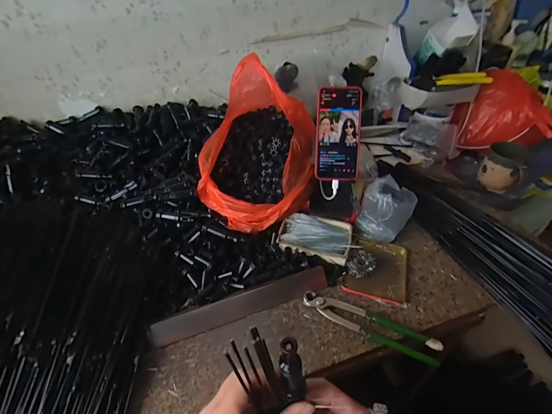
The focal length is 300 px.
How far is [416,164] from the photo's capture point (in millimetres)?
755

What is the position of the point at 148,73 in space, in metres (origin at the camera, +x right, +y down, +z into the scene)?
(-0.302, -0.316, 0.712)

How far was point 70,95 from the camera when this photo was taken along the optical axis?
0.69 metres

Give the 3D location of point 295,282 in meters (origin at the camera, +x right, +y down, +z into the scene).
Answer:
(0.033, 0.127, 0.505)

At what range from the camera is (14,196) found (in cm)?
58.7

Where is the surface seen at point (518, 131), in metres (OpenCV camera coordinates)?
(0.613, -0.192, 0.758)

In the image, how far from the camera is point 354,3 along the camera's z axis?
74.6cm

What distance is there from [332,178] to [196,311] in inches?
12.64

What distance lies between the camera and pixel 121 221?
1.827ft

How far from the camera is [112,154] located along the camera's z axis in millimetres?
654

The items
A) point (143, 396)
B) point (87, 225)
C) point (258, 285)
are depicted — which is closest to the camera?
point (143, 396)

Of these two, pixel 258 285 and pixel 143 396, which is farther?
pixel 258 285

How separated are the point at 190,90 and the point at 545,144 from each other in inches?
43.86

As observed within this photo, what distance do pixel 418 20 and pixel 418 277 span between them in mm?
713

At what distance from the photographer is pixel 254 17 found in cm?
70.0

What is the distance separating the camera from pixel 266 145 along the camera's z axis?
594mm

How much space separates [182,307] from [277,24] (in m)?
0.67

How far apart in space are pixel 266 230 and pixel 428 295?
288 millimetres

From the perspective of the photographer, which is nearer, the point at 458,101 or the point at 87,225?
the point at 87,225

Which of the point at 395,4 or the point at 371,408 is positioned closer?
the point at 371,408

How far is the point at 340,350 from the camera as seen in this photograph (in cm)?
42.8

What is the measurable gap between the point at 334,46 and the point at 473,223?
0.56 metres

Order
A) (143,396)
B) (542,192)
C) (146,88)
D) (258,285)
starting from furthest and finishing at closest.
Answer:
(542,192), (146,88), (258,285), (143,396)
